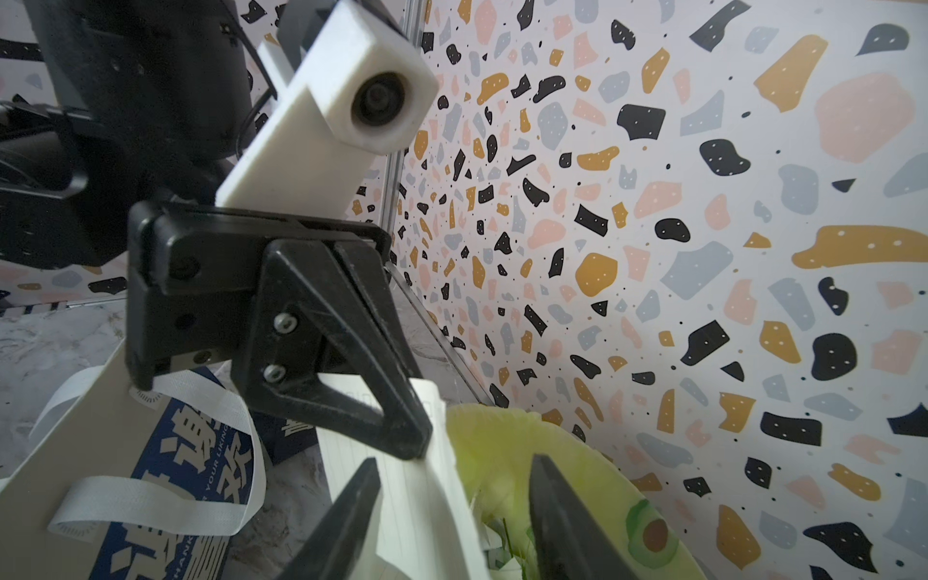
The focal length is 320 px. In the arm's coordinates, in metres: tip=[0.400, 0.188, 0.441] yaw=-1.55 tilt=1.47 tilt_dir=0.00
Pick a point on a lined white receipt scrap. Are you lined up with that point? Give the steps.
Lined white receipt scrap: pixel (427, 534)
Going straight down, the gripper lands at: (459, 473)
Offset right in the picture ~ -0.004 m
Offset up in the picture ~ -0.007 m
Picture right, in the arm's axes = (cos(yaw), sin(yaw)) = (cos(-1.55), sin(-1.55)) = (0.021, -1.000)
Picture up, in the arm's axes = (-sin(yaw), cos(yaw)) = (1.000, 0.021)
Move = offset right * picture right + offset up * picture up = -0.004 * (0.021, -1.000) + (-0.007) * (1.000, 0.021) = (-0.007, 0.004) m
New position = tip + move = (0.400, 0.188) + (-0.007, 0.004) = (0.393, 0.192) m
Distance to move = sqrt((-0.007)**2 + 0.004**2) = 0.008 m
Lined up (within 0.02 m)? 0.008 < 0.02, so yes
